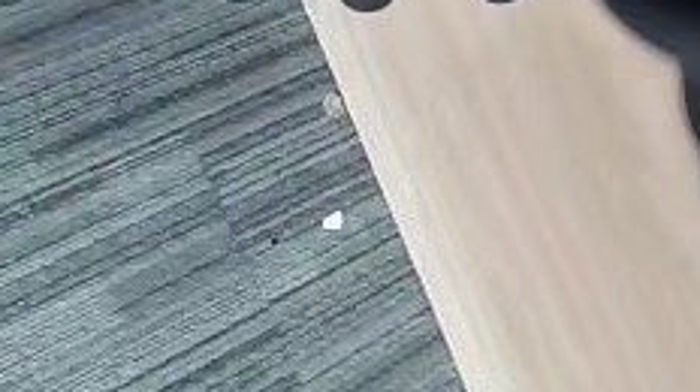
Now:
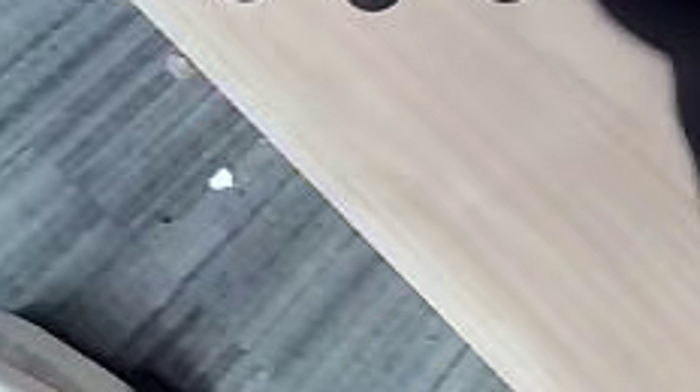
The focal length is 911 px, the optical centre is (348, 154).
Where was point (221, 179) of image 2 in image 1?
[334, 220]
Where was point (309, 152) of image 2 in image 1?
[423, 227]
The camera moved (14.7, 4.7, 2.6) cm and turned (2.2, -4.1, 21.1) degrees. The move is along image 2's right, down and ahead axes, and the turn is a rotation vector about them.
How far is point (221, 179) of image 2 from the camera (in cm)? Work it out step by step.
Match in image 1: (334, 220)
Lens distortion: small
With the camera's turn undone = (334, 220) rotated by (-2.2, 4.1, -21.1) degrees = (429, 243)
Shift in x = 429 - 221 = 208 px
Pixels from centre = 429 - 348 = 81 px
Depth = (focal length × move right - pixels from centre × move ahead) / shift = (911 × 14.7 - 81 × 2.6) / 208 = (13391.7 - 210.6) / 208 = 13181.1 / 208 = 63.4 cm
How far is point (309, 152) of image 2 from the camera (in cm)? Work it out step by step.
Match in image 1: (423, 227)
Lens distortion: small
With the camera's turn undone = (423, 227) rotated by (-2.2, 4.1, -21.1) degrees = (516, 218)
Shift in x = 516 - 309 = 207 px
Pixels from centre = 516 - 348 = 168 px
Depth = (focal length × move right - pixels from centre × move ahead) / shift = (911 × 14.7 - 168 × 2.6) / 207 = (13391.7 - 436.8) / 207 = 12954.9 / 207 = 62.6 cm
